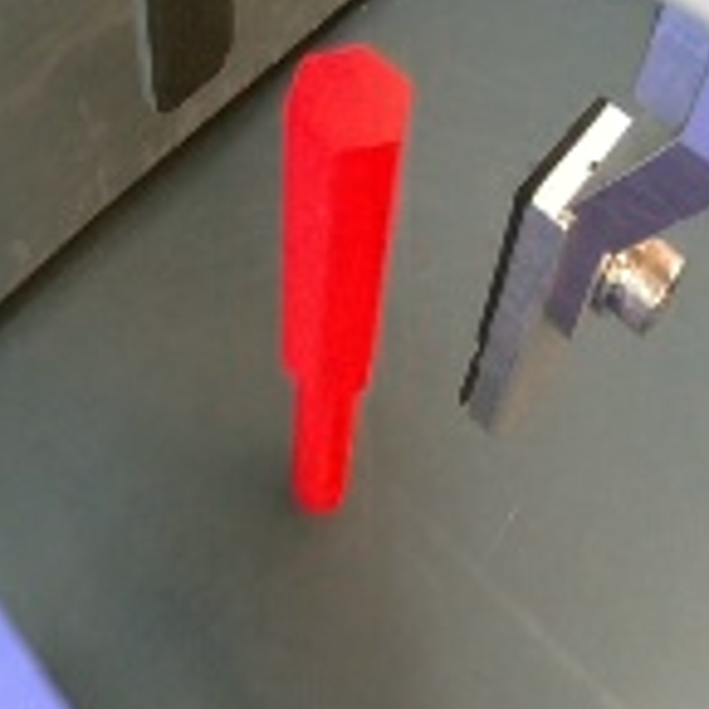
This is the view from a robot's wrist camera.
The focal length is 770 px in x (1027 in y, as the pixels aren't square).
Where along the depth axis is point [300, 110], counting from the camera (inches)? 5.1 in.
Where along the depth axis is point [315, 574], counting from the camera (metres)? 0.199 m.
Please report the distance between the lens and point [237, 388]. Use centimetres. 22.4 cm.
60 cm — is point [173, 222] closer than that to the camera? Yep.
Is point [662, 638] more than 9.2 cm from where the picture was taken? Yep.
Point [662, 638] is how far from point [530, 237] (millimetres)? 120 mm.
